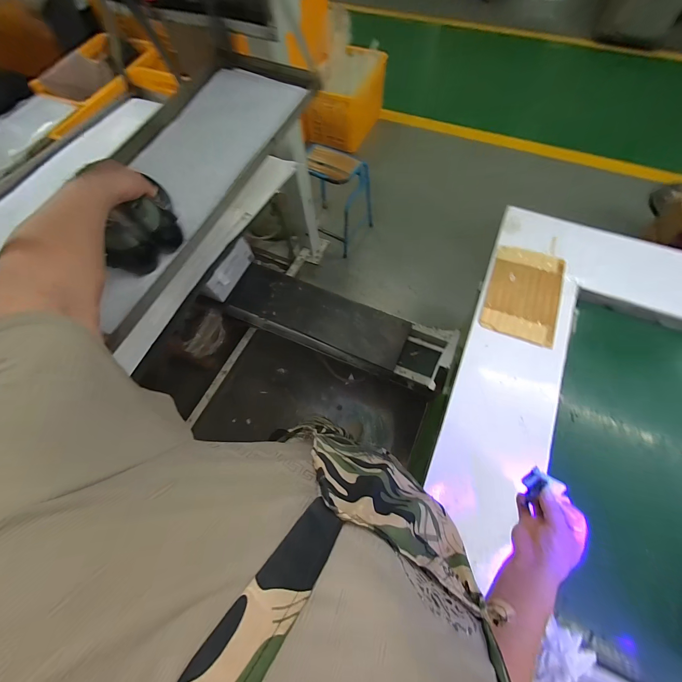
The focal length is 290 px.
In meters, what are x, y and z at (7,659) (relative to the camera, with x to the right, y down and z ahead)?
(-0.111, 0.106, 0.098)

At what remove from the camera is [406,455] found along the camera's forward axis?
4.356ft

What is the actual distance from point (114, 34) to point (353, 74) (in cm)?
146.5

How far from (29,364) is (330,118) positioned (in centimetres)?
244.3

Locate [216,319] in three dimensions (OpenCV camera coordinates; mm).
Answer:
(-624, -105, 1475)

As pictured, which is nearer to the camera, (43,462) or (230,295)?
(43,462)

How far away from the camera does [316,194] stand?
1.984 meters

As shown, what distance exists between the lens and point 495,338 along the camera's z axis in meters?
0.786

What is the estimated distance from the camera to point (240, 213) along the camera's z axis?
108.2 cm

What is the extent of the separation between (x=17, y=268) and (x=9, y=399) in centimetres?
16.8

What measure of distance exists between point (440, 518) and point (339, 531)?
7.63 inches

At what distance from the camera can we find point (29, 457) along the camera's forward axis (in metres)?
0.154

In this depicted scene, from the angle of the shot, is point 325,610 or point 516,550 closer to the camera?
point 325,610

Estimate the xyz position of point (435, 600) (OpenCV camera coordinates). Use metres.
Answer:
(0.072, 0.197, 0.224)

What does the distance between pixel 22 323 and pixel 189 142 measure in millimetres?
654

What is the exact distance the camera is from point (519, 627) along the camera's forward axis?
39.0 centimetres

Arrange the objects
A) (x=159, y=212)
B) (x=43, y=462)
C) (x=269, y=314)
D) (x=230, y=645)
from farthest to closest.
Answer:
(x=269, y=314)
(x=159, y=212)
(x=43, y=462)
(x=230, y=645)

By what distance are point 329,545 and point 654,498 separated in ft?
2.743

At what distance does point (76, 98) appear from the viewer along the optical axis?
162.4cm

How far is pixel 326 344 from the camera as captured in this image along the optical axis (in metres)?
1.426

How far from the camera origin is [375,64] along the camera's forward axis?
2091 mm

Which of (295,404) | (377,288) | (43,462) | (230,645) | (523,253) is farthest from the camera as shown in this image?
(377,288)

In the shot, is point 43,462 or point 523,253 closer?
point 43,462
